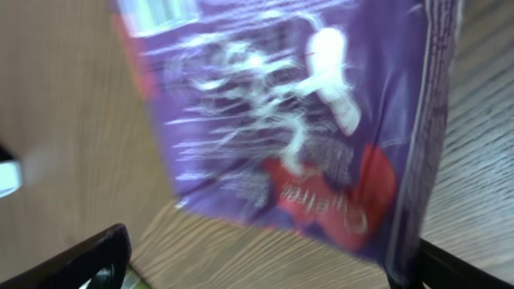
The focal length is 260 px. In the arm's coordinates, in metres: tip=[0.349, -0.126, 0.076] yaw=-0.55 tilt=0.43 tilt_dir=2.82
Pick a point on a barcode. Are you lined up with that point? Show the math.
Barcode: at (152, 16)
Going straight down, the gripper lands at: (309, 141)
Offset right in the image: about -0.109 m
Offset up in the image: about 0.066 m
Image right, in the arm's axes = (cos(yaw), sin(yaw)) = (cos(-0.55), sin(-0.55)) = (0.853, -0.523)
Image up, in the arm's axes = (-sin(yaw), cos(yaw)) = (0.523, 0.853)
Move = offset right * image right + offset up * image up = -0.109 * (0.853, -0.523) + 0.066 * (0.523, 0.853) = (-0.058, 0.113) m
Goal = tip + move = (0.349, -0.126) + (-0.058, 0.113) = (0.291, -0.013) m
Distance to move = sqrt((-0.058)^2 + 0.113^2) = 0.127 m
Lined up (within 0.02 m)? 0.127 >= 0.02, so no
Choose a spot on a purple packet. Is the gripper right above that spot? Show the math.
Purple packet: at (293, 87)
Going straight down, the gripper lands at: (309, 141)
Offset right in the image: about -0.013 m
Offset up in the image: about 0.032 m
Image right, in the arm's axes = (cos(yaw), sin(yaw)) = (cos(-0.55), sin(-0.55)) = (0.853, -0.523)
Image up, in the arm's axes = (-sin(yaw), cos(yaw)) = (0.523, 0.853)
Move = offset right * image right + offset up * image up = -0.013 * (0.853, -0.523) + 0.032 * (0.523, 0.853) = (0.006, 0.034) m
Goal = tip + move = (0.349, -0.126) + (0.006, 0.034) = (0.355, -0.092) m
Distance to move = sqrt(0.006^2 + 0.034^2) = 0.035 m
Lined up (within 0.02 m)? 0.035 >= 0.02, so no
